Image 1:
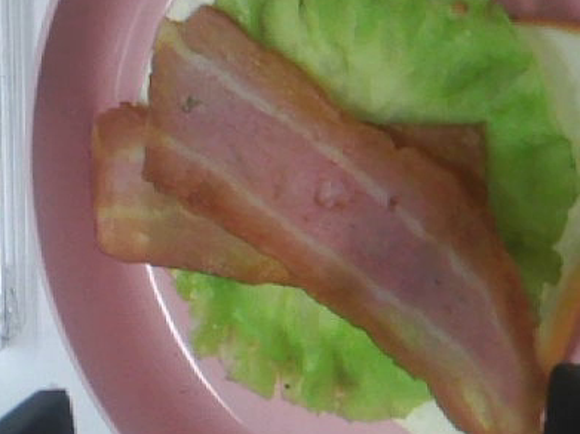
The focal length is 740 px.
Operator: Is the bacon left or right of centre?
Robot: right
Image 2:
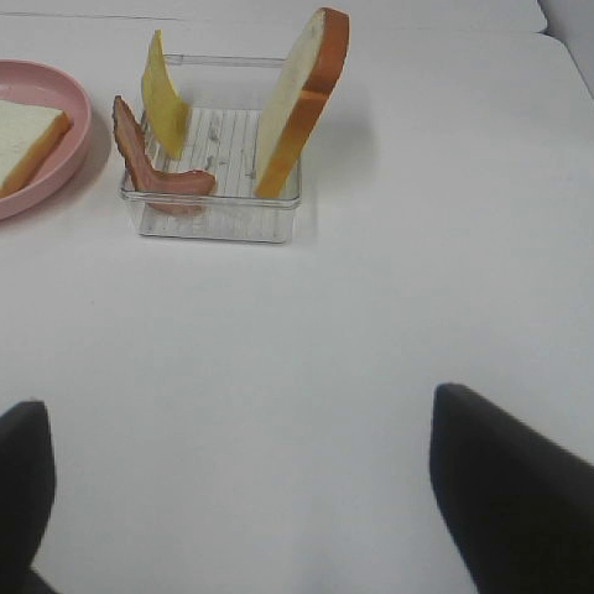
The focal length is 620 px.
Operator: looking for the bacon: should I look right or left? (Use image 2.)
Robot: left
